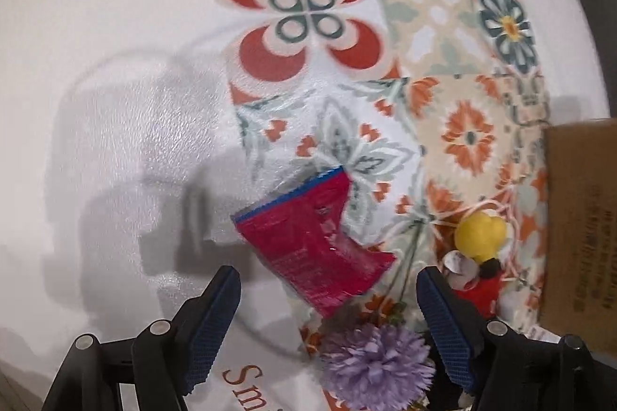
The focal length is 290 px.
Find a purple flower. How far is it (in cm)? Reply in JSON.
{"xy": [374, 369], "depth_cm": 12.7}
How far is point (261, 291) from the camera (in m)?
0.15
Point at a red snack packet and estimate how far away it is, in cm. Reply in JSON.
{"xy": [296, 231], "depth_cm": 12.6}
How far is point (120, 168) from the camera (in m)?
0.12
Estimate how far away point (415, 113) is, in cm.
16.8
